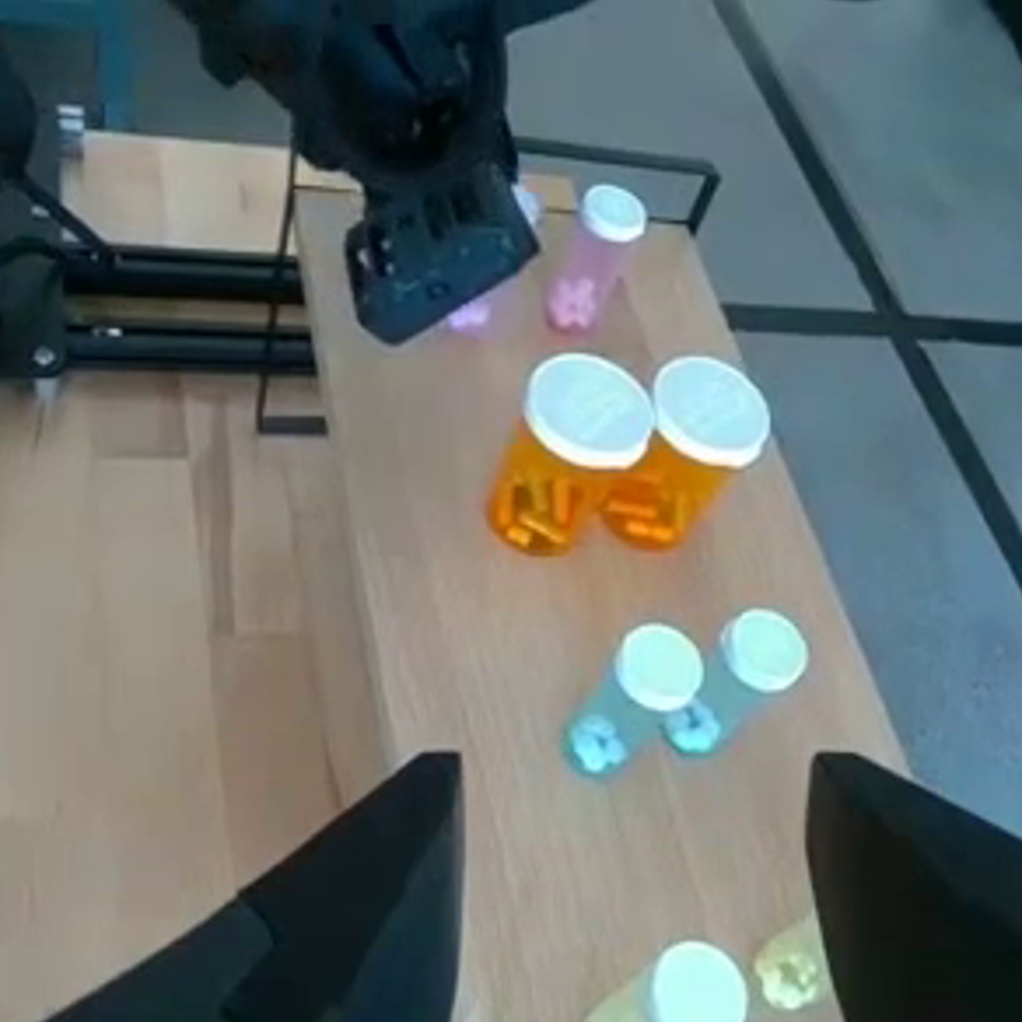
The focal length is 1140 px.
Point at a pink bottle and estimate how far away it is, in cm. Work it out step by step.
Location: (614, 218)
Edges: (560, 326), (624, 190)
Size in the image = √((624 - 560)² + (326 - 190)²) = 150 px
True size ≈ 6.4 cm
Depth = focal length · true size / size in the image = 1140 · 6.4 / 150 = 48.6 cm
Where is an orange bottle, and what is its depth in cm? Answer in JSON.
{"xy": [582, 432], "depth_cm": 38.5}
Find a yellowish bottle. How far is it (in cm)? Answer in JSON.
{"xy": [670, 1016], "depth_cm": 28.9}
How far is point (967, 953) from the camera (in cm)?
7.5
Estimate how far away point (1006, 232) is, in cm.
258.3
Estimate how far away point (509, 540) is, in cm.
43.0
